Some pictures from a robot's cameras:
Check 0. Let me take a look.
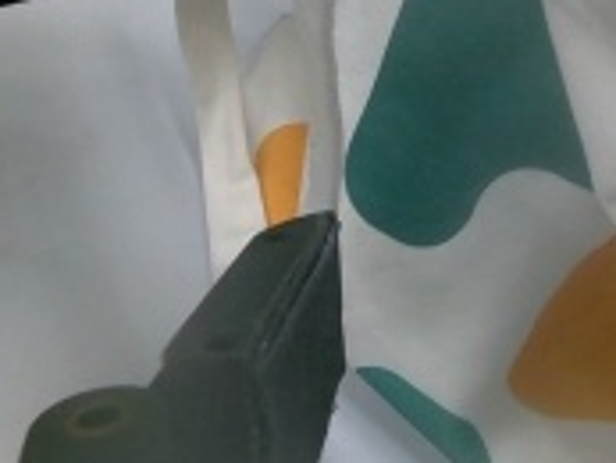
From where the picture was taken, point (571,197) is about 0.213 m away.
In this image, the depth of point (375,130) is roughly 0.253 m.
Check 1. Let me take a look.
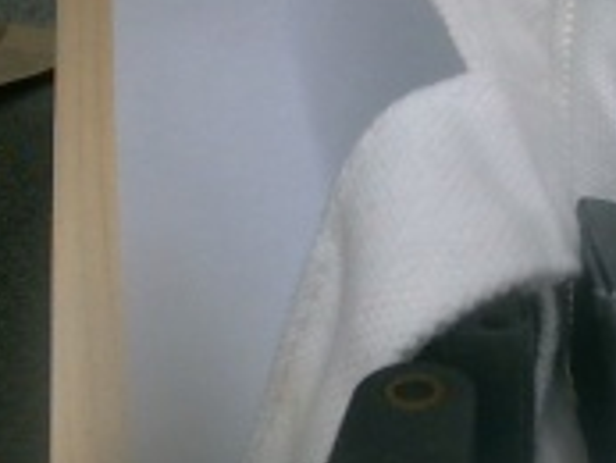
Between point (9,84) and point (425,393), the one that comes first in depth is point (425,393).
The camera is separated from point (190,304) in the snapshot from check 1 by 0.178 m.
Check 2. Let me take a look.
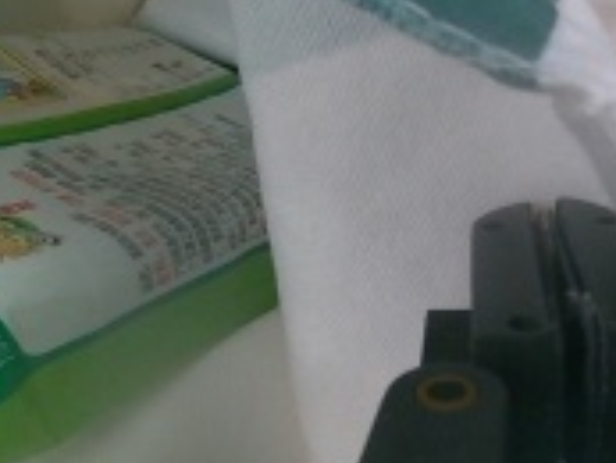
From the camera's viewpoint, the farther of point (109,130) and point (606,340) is point (109,130).
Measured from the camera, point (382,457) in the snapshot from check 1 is 0.062 m away.
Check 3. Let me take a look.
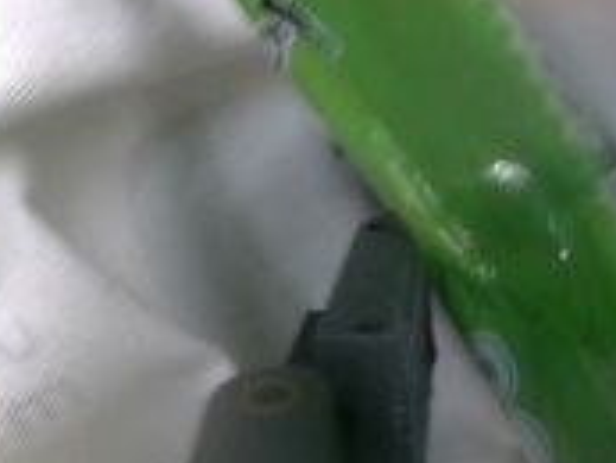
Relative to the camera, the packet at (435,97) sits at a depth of 0.084 m.
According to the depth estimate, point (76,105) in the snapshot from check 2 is 0.181 m from the camera.
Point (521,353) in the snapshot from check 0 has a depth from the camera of 0.238 m.
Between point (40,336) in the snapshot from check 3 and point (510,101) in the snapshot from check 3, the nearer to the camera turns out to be point (510,101) in the snapshot from check 3.
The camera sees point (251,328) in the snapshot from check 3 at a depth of 0.135 m.
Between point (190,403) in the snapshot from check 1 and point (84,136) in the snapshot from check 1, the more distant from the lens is point (84,136) in the snapshot from check 1.
